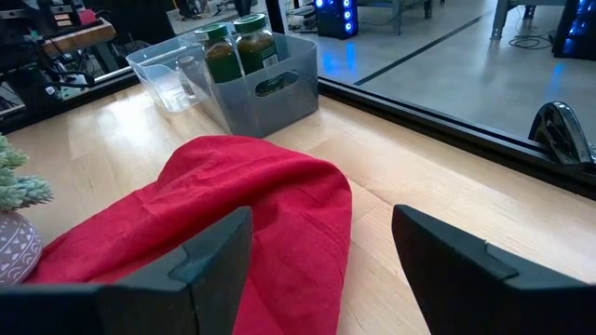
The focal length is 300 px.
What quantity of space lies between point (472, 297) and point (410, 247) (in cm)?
2.7

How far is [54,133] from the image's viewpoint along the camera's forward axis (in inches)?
20.69

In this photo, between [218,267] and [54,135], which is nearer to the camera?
[218,267]

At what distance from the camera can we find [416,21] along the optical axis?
3.454 meters

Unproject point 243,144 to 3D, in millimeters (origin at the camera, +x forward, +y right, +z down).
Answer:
(301, -53, -24)

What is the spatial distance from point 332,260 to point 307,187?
54 millimetres

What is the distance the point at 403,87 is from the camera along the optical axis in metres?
2.297

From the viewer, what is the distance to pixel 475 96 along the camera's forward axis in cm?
200.7

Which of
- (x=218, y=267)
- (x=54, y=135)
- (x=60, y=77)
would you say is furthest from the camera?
(x=60, y=77)

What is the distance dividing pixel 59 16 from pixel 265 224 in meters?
0.525

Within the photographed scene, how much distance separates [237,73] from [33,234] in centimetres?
30.7

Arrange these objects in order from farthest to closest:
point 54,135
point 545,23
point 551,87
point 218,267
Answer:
point 545,23
point 551,87
point 54,135
point 218,267

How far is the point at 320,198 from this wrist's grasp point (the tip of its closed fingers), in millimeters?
101

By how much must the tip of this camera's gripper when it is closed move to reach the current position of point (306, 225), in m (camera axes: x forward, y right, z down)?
(0.087, -0.004, 0.019)

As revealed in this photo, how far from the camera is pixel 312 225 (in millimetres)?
196

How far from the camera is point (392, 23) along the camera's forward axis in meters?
3.466

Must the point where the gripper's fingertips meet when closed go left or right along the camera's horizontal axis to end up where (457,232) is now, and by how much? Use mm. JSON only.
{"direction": "right", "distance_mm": 34}

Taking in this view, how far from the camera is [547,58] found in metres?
2.214

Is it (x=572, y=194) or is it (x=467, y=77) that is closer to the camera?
(x=572, y=194)

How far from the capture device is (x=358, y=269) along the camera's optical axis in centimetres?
21.2

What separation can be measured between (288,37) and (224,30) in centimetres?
8.9

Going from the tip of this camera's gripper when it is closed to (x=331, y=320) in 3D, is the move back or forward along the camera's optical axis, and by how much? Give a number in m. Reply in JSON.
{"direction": "forward", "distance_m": 0.057}

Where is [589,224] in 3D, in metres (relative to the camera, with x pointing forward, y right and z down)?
(0.204, 0.201, 0.038)

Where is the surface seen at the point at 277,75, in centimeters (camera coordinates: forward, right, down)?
(34.5, -2.2, -10.6)

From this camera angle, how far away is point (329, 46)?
10.913 feet

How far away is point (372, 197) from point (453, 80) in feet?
7.720

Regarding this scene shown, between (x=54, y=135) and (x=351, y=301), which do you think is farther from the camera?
(x=54, y=135)
